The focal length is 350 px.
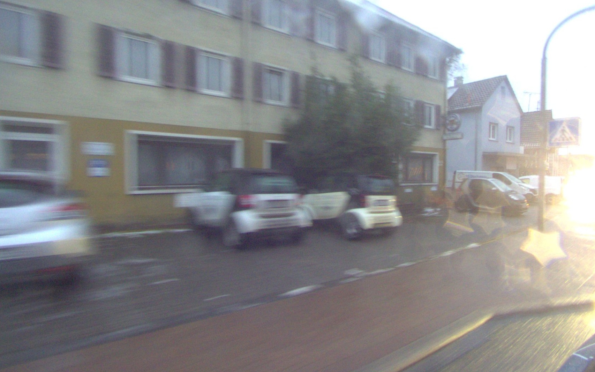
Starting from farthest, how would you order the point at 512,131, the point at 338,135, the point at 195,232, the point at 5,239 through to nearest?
the point at 512,131
the point at 338,135
the point at 195,232
the point at 5,239

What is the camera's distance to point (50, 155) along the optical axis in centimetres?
833

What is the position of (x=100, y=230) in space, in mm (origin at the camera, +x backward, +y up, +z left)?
(-8253, -1002, 4624)

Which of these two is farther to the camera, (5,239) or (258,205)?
(258,205)

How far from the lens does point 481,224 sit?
10.8 meters

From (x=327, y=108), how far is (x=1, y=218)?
877 centimetres

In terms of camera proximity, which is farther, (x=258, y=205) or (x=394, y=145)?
(x=394, y=145)

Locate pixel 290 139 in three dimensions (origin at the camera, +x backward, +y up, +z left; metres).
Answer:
(-11.76, 1.52, 0.22)

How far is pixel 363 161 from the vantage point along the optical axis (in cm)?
1087

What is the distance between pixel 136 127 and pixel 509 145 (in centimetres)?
2714

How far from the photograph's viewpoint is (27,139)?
26.3 ft

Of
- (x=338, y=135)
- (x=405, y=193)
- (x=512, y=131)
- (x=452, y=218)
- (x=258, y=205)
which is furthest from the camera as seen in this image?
(x=512, y=131)

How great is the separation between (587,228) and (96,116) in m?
14.6

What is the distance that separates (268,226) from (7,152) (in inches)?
247

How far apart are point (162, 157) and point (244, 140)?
2.51 m

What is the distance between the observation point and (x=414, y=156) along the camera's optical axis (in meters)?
17.1

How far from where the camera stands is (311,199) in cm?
925

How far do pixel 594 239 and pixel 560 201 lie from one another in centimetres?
1718

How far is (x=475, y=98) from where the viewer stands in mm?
24913

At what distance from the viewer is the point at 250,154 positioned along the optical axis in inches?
438

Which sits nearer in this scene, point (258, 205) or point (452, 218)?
point (258, 205)

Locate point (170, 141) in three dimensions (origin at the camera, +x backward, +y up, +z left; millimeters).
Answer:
(-9847, 1220, 3597)

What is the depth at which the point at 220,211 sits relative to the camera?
23.2 ft
